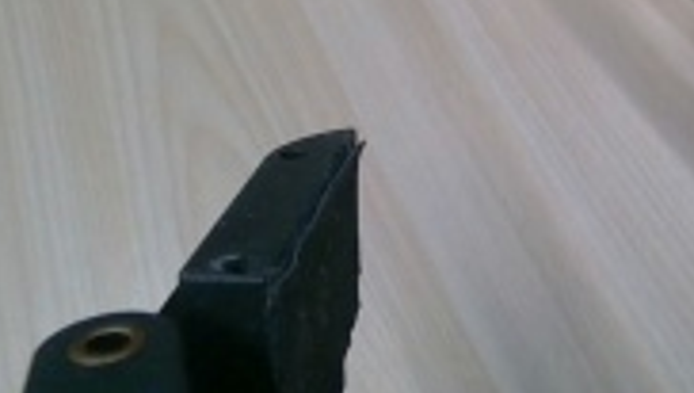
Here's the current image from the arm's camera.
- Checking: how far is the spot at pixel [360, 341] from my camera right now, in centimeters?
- Approximately 17.9 cm.
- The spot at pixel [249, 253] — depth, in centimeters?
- Close to 7.5 cm.
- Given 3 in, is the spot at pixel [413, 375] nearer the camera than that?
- Nope
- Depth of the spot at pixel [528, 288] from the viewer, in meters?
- I'd say 0.175 m.
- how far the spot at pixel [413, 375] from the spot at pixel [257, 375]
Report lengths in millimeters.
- 104 mm
